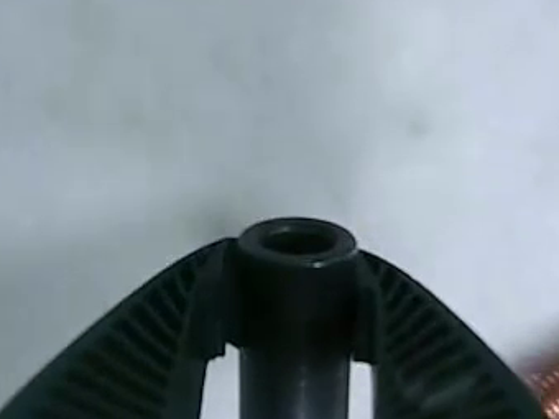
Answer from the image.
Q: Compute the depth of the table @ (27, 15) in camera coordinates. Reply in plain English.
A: From where the picture was taken, the table @ (27, 15) is about 5.6 inches away.
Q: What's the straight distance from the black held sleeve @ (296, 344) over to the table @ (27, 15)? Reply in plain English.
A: The Euclidean distance from the black held sleeve @ (296, 344) to the table @ (27, 15) measures 3.2 inches.
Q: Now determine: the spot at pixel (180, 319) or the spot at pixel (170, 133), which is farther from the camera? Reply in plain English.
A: Comparing how far the spot at pixel (180, 319) and the spot at pixel (170, 133) are from the camera, the farther is the spot at pixel (170, 133).
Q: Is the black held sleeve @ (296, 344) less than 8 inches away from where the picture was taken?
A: Yes
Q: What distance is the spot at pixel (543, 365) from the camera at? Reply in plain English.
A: The spot at pixel (543, 365) sits 5.9 inches from the camera.
